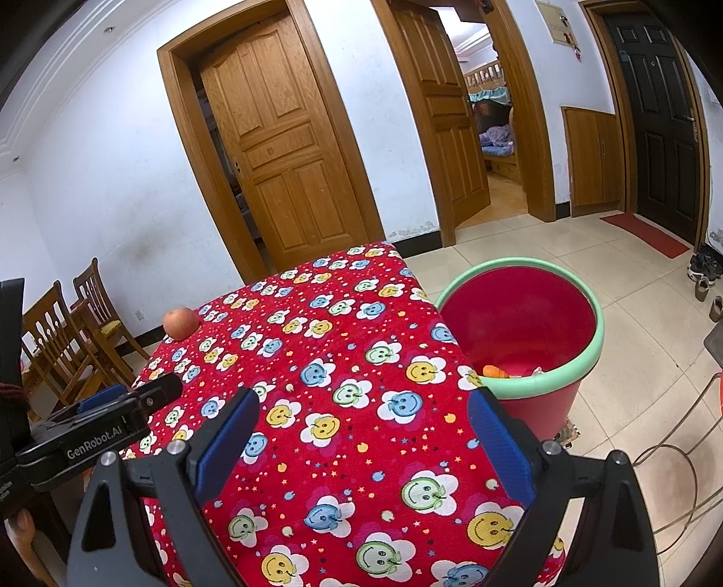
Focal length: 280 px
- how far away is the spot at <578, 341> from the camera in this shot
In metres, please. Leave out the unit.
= 0.312
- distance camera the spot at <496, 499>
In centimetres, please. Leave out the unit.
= 13.7
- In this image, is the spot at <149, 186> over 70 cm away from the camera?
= yes
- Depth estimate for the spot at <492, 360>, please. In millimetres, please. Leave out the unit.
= 479
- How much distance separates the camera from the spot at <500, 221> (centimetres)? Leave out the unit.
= 185.0
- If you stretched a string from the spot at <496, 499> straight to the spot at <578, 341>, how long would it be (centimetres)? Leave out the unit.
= 29.7
